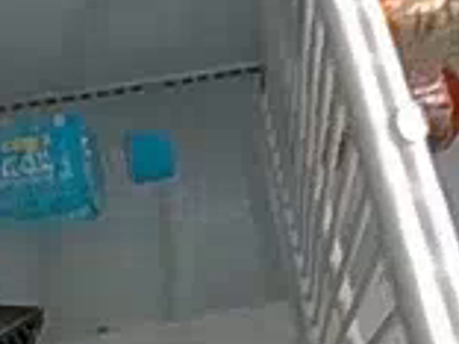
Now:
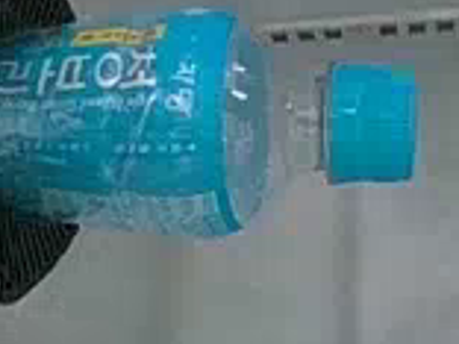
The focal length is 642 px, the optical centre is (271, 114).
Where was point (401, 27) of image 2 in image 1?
[177, 81]
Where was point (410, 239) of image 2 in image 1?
[196, 205]
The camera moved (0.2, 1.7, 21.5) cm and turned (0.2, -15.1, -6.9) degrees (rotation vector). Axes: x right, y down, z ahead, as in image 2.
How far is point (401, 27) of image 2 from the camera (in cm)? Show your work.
Match in image 1: (177, 81)
Lens distortion: small
With the camera's turn undone = (177, 81) rotated by (-0.2, 15.1, 6.9) degrees = (351, 83)
Disparity in y = 83 - 27 = 56 px
Pixels from centre = 83 - 114 = -31 px
Depth = (focal length × move down - pixels from centre × move ahead) / disparity = (642 × 1.7 - (-31) × 21.5) / 56 = (1091.4 - (-666.5)) / 56 = 1757.9 / 56 = 31.4 cm
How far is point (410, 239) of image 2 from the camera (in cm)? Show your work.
Match in image 1: (196, 205)
Lens distortion: small
With the camera's turn undone = (196, 205) rotated by (-0.2, 15.1, 6.9) degrees = (355, 208)
Disparity in x = 355 - 410 = -55 px
Pixels from centre = 355 - 271 = 84 px
Depth = (focal length × move right - pixels from centre × move ahead) / disparity = (642 × 0.2 - 84 × 21.5) / (-55) = (128.4 - 1806) / (-55) = -1677.6 / (-55) = 30.5 cm
